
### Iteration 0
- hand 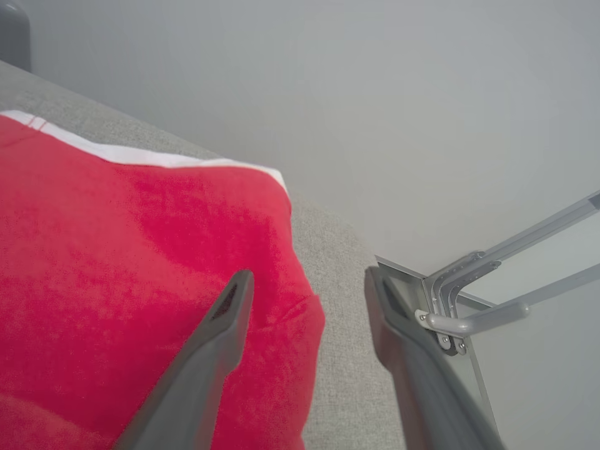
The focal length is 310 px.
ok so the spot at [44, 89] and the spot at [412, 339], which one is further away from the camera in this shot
The spot at [44, 89] is the more distant one.
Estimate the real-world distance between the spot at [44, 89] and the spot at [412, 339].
Approximately 8.8 inches.
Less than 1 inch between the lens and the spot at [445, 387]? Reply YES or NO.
NO
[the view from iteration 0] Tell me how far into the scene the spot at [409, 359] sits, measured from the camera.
The spot at [409, 359] sits about 2.7 inches away.
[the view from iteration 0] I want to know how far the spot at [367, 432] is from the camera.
Approximately 6.3 inches.

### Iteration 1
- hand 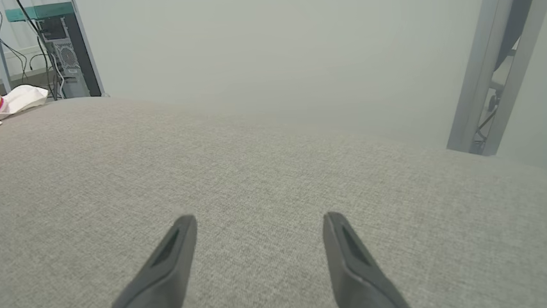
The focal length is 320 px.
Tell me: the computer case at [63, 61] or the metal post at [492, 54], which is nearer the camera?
The closer one is the metal post.

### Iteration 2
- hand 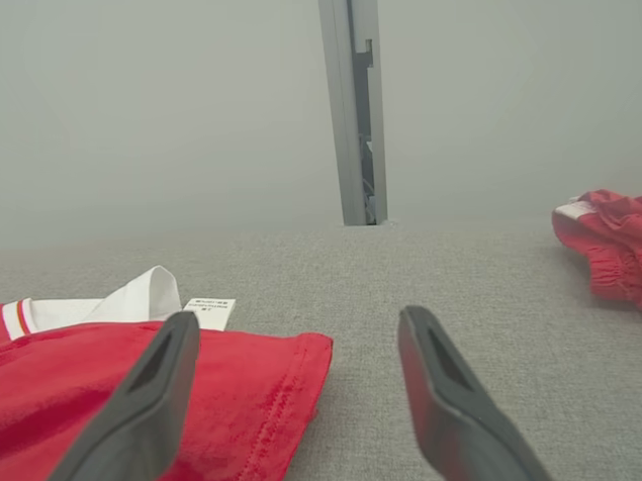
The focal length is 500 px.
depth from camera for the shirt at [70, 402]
Around 8.2 inches.
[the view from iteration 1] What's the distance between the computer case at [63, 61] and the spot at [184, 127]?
It comes to 61.2 inches.
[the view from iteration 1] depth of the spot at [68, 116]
That's 14.7 inches.
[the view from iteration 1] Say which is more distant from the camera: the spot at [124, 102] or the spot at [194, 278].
The spot at [124, 102] is further.
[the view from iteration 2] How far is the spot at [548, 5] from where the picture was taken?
I'd estimate 24.8 inches.
